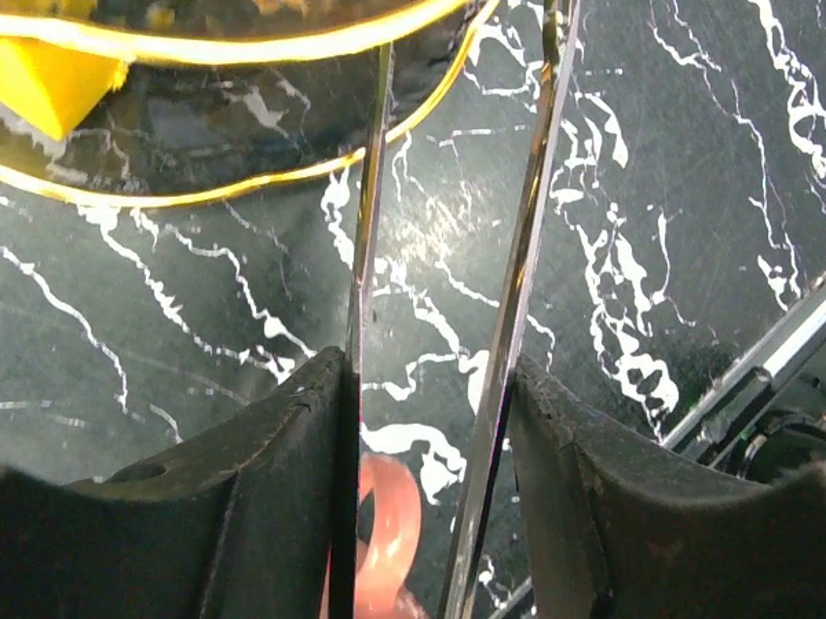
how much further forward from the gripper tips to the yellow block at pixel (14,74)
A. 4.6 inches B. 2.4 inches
B.
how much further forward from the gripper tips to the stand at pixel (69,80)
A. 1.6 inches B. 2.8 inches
B.
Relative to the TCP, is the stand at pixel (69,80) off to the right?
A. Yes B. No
B.
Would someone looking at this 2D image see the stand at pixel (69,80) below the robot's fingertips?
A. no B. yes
A.
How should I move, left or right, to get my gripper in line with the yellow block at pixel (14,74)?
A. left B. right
A.
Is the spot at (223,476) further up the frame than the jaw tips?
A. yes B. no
B.
